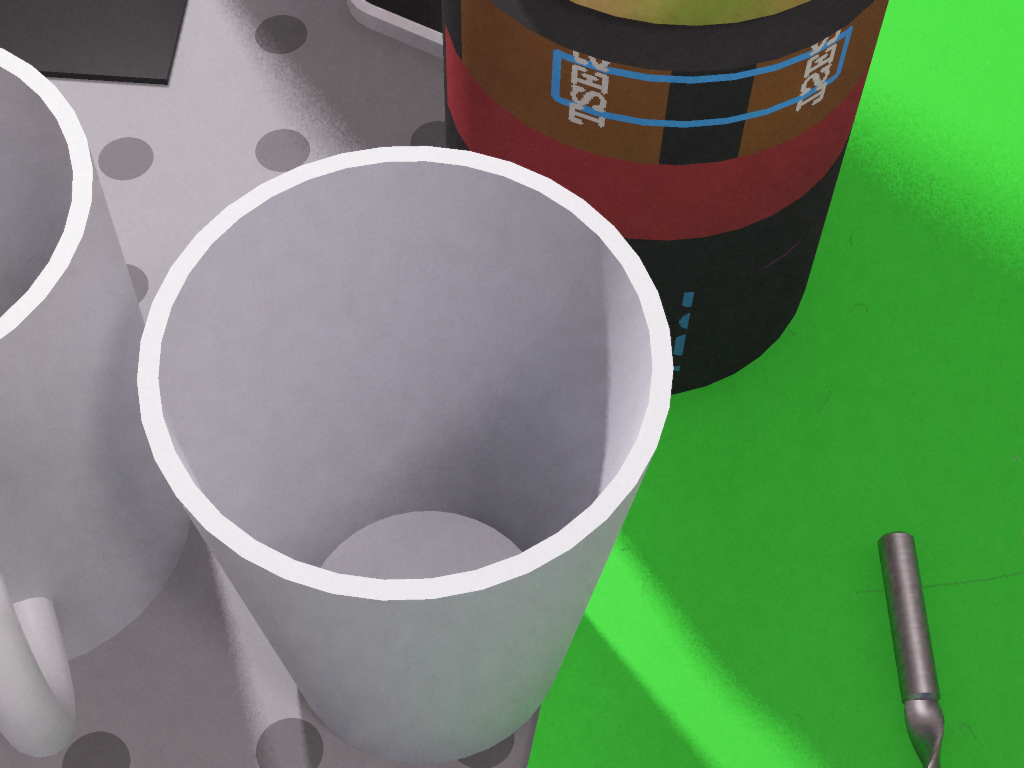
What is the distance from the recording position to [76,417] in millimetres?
274

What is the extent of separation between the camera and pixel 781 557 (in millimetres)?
341

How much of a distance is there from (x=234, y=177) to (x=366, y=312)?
11.6cm

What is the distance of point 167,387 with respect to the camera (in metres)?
0.246

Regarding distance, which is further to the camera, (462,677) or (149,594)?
(149,594)

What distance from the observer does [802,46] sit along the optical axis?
26.9 cm

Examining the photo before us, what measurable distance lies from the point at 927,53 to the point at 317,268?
200 mm

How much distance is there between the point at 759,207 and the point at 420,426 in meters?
0.075

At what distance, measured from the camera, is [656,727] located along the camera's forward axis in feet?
1.056

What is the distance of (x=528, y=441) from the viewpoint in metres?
0.309

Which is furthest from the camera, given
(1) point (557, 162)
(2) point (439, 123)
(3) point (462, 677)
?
(2) point (439, 123)

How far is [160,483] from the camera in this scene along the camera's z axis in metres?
0.319

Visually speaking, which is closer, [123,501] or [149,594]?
[123,501]

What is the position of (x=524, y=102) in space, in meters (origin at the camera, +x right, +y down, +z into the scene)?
(0.002, -0.048, 0.286)

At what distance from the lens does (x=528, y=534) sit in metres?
0.330

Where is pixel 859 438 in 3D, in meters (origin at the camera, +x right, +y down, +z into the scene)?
(0.073, 0.012, 0.355)

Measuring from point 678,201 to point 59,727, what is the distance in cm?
13.6

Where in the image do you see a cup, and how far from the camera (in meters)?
[409, 429], 0.318 meters
